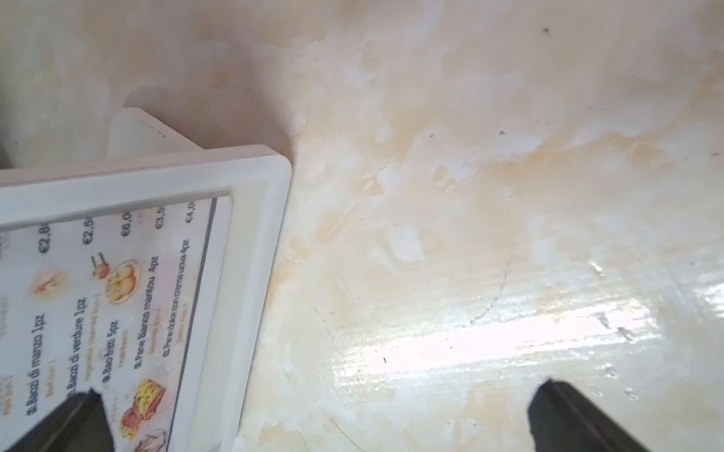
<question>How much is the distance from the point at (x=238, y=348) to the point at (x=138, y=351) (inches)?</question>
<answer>That's roughly 2.1 in.</answer>
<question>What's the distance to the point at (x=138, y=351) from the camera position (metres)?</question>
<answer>The depth is 0.176 m.</answer>
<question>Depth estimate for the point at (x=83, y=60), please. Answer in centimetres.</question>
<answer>Roughly 22.5 cm from the viewpoint.</answer>
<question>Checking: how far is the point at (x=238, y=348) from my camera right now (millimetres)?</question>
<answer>Roughly 222 mm.</answer>
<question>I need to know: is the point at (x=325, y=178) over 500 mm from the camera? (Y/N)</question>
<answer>N</answer>
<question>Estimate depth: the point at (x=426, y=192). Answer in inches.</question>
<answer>Estimated at 7.1 in.</answer>
